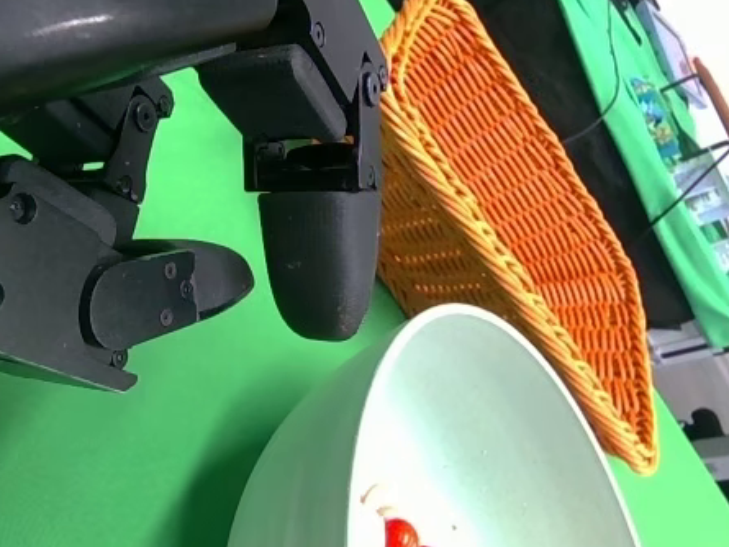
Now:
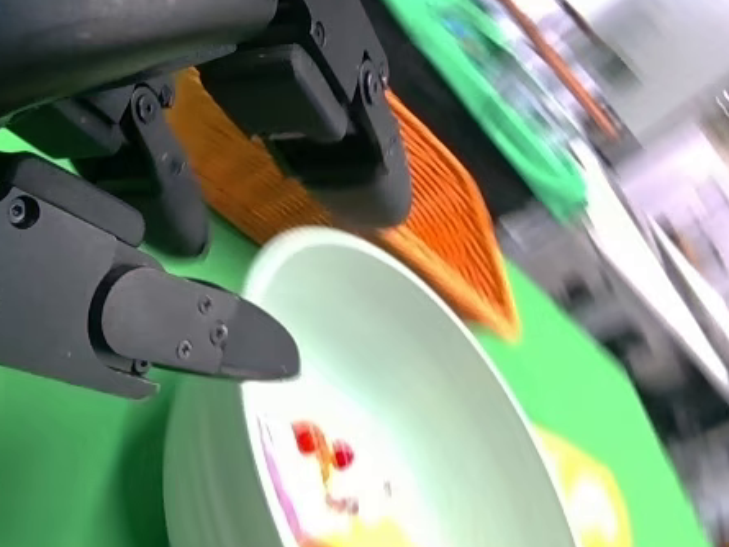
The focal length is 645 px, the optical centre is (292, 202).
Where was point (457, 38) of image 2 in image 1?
[650, 122]
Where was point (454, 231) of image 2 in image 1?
[603, 334]
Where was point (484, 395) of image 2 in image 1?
[604, 541]
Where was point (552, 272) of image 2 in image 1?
[682, 399]
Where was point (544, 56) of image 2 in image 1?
out of view
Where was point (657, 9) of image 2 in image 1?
out of view
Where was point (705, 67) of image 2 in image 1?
out of view
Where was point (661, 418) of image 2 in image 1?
out of view
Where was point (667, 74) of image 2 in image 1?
out of view
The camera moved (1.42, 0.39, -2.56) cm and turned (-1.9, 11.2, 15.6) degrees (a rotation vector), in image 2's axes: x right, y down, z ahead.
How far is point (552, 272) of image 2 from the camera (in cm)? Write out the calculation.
Same point in image 1: (682, 399)
Lens distortion: too large to triangulate
Estimated depth: about 194.0 cm
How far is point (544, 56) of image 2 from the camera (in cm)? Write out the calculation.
Same point in image 1: out of view, so can't triangulate
Estimated depth: about 103.7 cm
